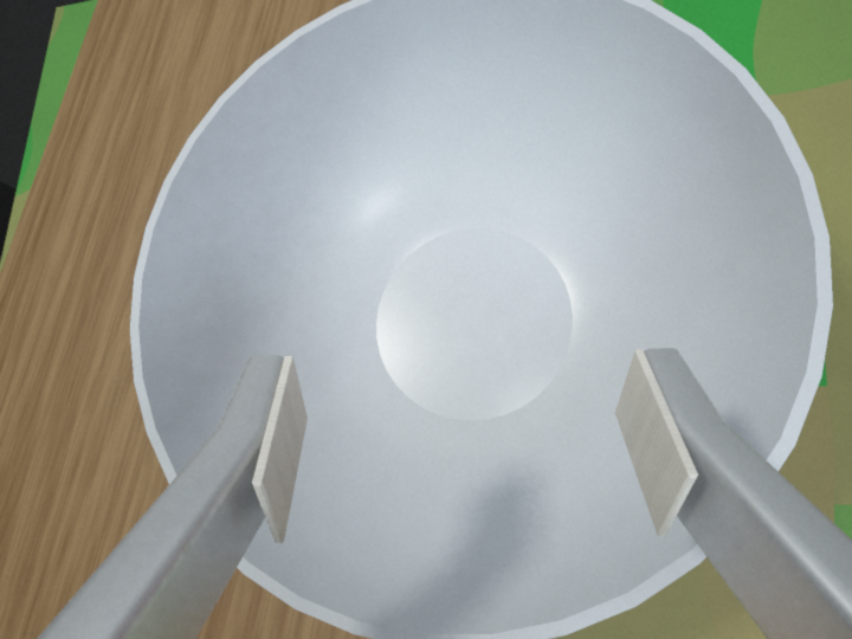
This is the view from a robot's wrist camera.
Q1. Determine the left-right offset of the bowl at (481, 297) from the fingertips. Reply in plain English.
A1. About 0.015 metres right, I think.

Q2. find the forward offset of the bowl from the fingertips along the gripper's axis
Reply in plain English.
A2. About 0.088 metres along the axis.

Q3. Which way to the spot at (563, 88) from the tool tip, left or right? Reply in plain English.
A3. Going by the photo, right.

Q4. Where's the spot at (826, 241) relative to the claw, left or right? Reply in plain English.
A4. Right, as far as I can tell.

Q5. Robot self-check: advance 0.1 metres in gripper direction; still short of the spot at (175, 298)? Reply YES or NO.
A5. NO

Q6. Forward distance along the gripper's pointing direction, fingertips to the spot at (563, 88)? Reply in plain English.
A6. 0.113 metres forward.

Q7. In the direction the gripper is pointing, how far off is the spot at (826, 241)? Reply in plain English.
A7. 0.027 metres more.

Q8. Could you tell me how far to the left or right the spot at (175, 298) is from the fingers? Reply in plain English.
A8. Around 0.089 metres left.

